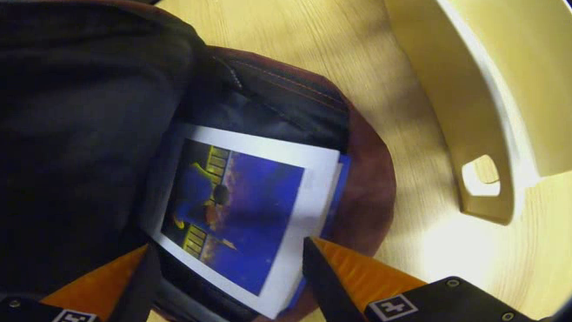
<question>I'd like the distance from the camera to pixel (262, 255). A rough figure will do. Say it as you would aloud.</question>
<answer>nine inches</answer>
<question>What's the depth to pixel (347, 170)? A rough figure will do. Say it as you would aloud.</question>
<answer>nine inches</answer>
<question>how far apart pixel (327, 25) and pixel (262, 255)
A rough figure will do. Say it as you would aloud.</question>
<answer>twelve inches</answer>
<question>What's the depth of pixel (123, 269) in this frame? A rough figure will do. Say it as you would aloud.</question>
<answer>four inches</answer>
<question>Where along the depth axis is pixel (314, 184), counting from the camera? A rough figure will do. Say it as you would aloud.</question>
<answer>eight inches</answer>
